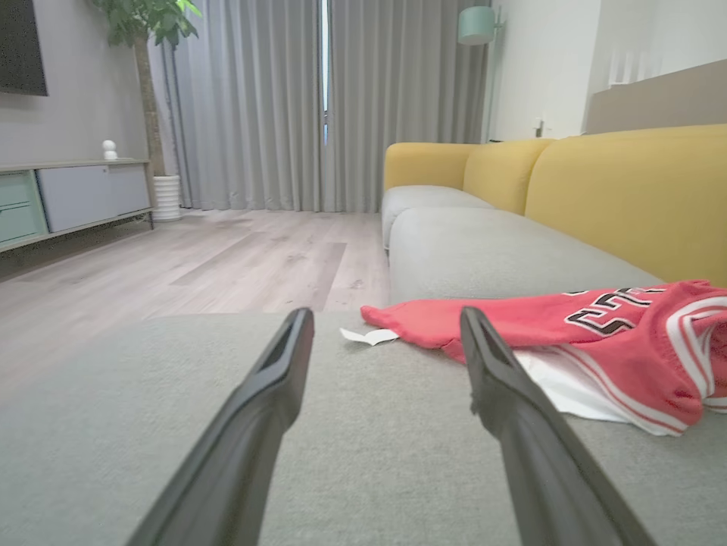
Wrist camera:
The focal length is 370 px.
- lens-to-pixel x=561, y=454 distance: 0.2 ft
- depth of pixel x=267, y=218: 10.9 ft
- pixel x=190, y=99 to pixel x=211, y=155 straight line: 1.7 ft
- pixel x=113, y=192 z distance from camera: 7.8 ft
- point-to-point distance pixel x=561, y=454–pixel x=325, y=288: 5.3 ft
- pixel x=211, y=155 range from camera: 12.2 ft
